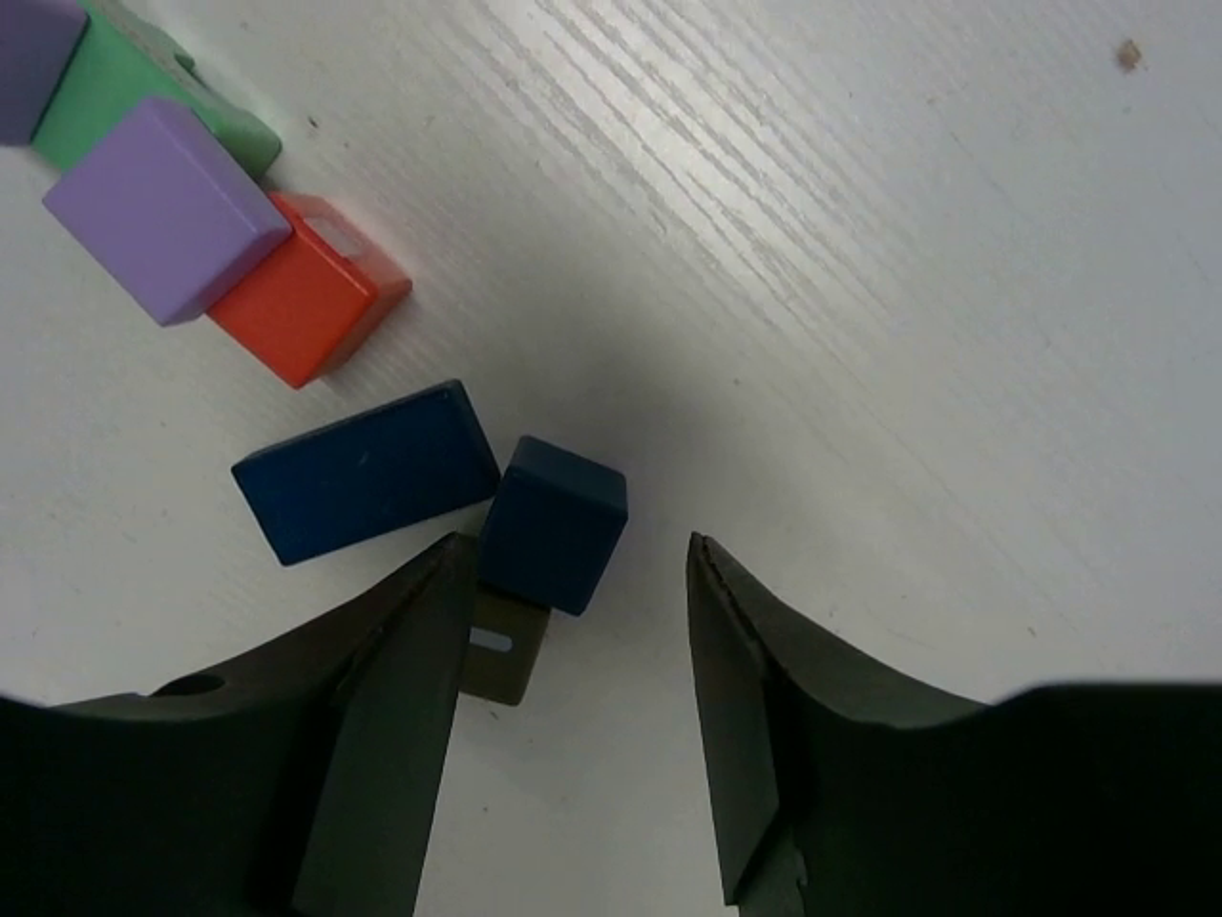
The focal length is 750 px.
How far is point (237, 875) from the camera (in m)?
0.062
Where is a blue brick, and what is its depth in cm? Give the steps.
Position in the image: (405, 463)
Edges: (256, 516), (483, 434)
Apparent span = sqrt((483 - 256)**2 + (516 - 434)**2) = 241 px
True span ~ 6.1 cm
Depth = focal length * true span / apparent span = 750 * 6.1 / 241 = 19.0 cm
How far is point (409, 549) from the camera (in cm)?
20.6
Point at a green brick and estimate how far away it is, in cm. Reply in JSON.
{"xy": [125, 62], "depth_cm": 14.1}
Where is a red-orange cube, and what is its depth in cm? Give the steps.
Position in the image: (308, 306)
Edges: (247, 349), (352, 228)
Apparent span = sqrt((352 - 247)**2 + (349 - 228)**2) = 160 px
True span ~ 3.6 cm
Depth = focal length * true span / apparent span = 750 * 3.6 / 160 = 16.9 cm
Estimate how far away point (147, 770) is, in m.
0.048
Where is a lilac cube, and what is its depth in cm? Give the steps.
Position in the image: (155, 201)
Edges: (106, 269), (228, 156)
Apparent span = sqrt((228 - 106)**2 + (269 - 156)**2) = 166 px
True span ~ 3.1 cm
Depth = focal length * true span / apparent span = 750 * 3.1 / 166 = 14.0 cm
